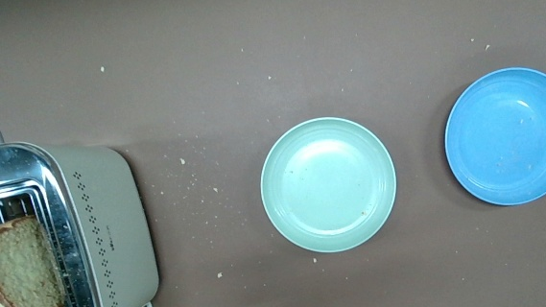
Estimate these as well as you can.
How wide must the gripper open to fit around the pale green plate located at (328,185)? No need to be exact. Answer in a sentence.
The real width of the pale green plate located at (328,185) is roughly 0.20 m.
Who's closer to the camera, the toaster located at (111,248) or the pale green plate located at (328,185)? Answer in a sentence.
Of the toaster located at (111,248) and the pale green plate located at (328,185), nearest the camera position is the toaster.
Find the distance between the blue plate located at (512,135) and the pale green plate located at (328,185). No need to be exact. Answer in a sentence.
The estimated distance from the pale green plate located at (328,185) to the blue plate located at (512,135) is 0.28 m.
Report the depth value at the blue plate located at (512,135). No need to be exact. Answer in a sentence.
Looking through the camera, the blue plate located at (512,135) is about 0.55 m away.
